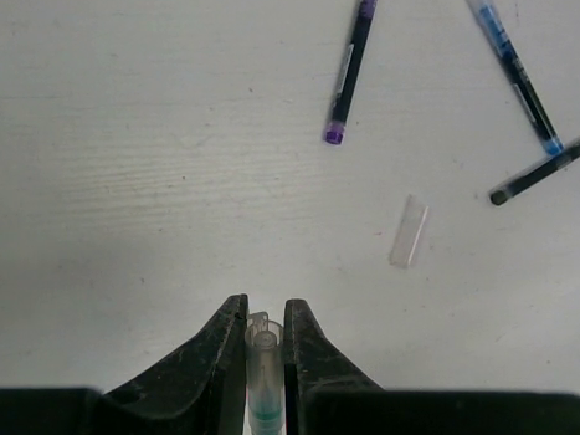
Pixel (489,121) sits 33.1 cm from the camera.
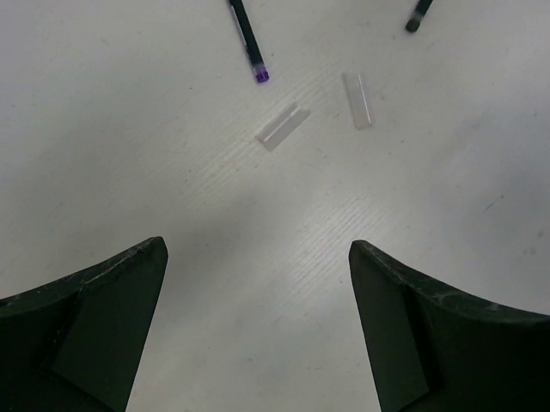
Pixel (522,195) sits 28.1 cm from the camera.
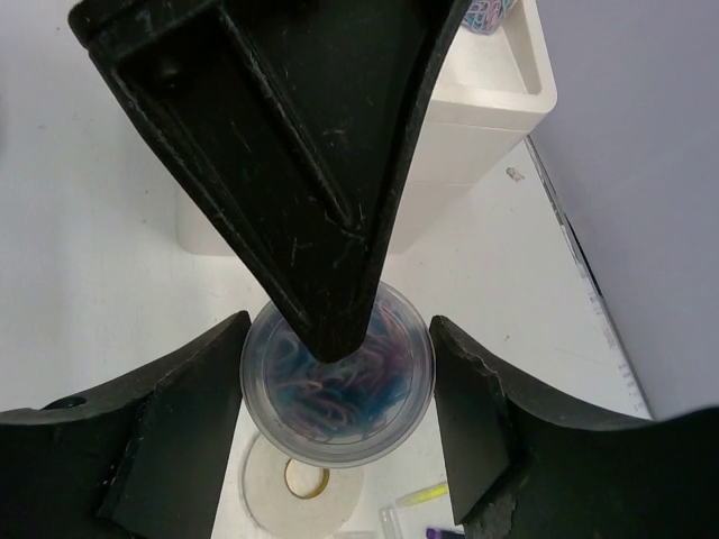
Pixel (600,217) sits 65.4 cm from the camera.
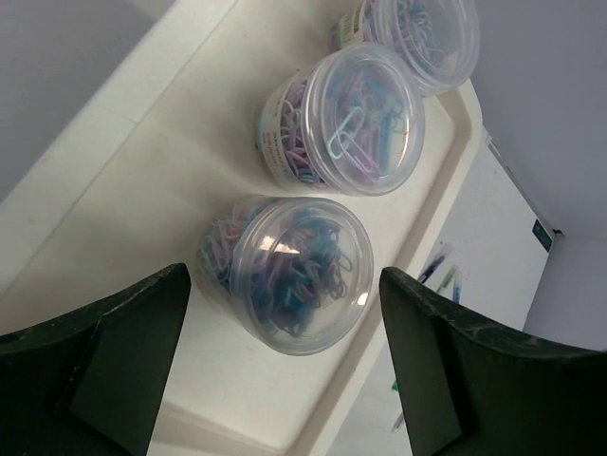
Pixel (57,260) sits 13.7 cm from the camera.
